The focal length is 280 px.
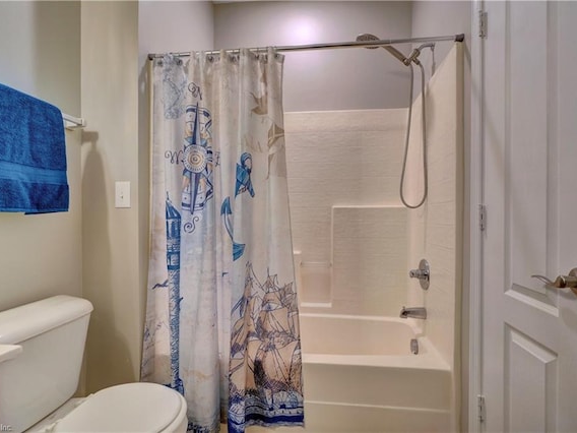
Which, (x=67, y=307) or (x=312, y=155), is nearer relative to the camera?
(x=67, y=307)

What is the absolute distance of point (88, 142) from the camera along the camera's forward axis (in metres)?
1.43

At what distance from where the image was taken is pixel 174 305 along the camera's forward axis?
136 cm

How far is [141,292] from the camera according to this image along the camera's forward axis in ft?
4.61

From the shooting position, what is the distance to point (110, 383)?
1422 millimetres

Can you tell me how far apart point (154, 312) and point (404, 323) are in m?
1.56

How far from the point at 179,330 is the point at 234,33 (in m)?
2.26

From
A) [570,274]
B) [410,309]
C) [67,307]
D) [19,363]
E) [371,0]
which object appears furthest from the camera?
[371,0]

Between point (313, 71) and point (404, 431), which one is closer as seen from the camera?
point (404, 431)

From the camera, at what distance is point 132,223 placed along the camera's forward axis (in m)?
1.40

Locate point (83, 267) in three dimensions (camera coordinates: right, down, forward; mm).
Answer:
(-1003, 252, 1439)

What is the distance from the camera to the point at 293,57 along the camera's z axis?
2.23 m

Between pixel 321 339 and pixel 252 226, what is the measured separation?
3.96 ft

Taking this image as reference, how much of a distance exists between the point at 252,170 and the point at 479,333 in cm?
118

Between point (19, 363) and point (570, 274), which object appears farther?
point (19, 363)

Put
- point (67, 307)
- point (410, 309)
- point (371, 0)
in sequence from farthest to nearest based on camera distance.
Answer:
point (371, 0)
point (410, 309)
point (67, 307)

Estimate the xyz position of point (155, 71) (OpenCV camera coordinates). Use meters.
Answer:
(-0.65, -0.72, 1.42)

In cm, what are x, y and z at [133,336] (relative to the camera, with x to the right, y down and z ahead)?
(-75, 58, 140)

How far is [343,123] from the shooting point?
214 cm

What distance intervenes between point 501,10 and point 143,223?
1720 millimetres

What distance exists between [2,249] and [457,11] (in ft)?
7.21

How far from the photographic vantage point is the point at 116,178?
141 centimetres

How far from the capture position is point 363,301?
6.83ft
